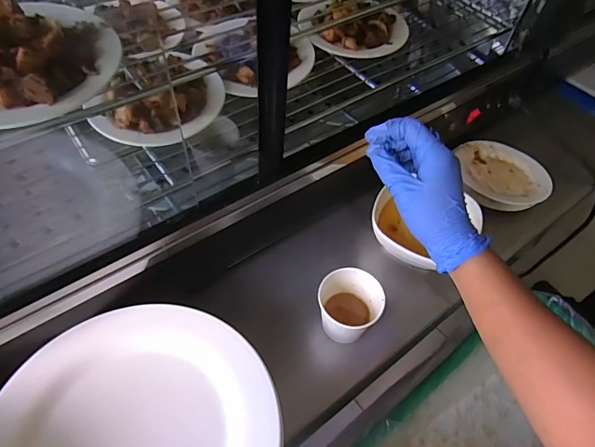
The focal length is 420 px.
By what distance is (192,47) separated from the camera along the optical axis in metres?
0.53

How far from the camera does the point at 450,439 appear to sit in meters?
0.69

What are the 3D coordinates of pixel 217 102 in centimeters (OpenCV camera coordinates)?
(-8.8, -13.3, 47.4)

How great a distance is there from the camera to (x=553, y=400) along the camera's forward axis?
318 millimetres

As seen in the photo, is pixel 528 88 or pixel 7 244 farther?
pixel 528 88

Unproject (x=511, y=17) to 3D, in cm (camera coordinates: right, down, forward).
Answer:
(32.1, -30.6, 62.7)

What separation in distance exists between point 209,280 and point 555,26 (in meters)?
0.61

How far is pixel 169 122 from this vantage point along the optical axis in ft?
1.47

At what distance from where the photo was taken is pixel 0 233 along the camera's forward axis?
41.6 centimetres

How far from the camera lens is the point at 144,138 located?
44.4 cm

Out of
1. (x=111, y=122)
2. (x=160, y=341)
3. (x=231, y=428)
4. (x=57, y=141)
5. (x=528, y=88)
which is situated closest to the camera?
(x=231, y=428)

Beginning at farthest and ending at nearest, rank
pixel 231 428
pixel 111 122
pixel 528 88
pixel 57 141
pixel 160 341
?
pixel 528 88
pixel 57 141
pixel 111 122
pixel 160 341
pixel 231 428

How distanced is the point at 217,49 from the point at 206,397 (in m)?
0.41

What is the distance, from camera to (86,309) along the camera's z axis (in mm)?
440

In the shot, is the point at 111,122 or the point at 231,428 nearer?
the point at 231,428

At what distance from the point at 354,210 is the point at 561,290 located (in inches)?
52.38

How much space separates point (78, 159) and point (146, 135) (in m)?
0.10

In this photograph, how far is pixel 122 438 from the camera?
36.3 cm

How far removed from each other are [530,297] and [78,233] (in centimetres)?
43.2

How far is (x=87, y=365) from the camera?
387 millimetres

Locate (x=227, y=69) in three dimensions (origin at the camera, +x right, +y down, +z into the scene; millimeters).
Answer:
(-80, -178, 497)

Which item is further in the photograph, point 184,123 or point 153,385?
point 184,123

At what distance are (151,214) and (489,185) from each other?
0.48 meters
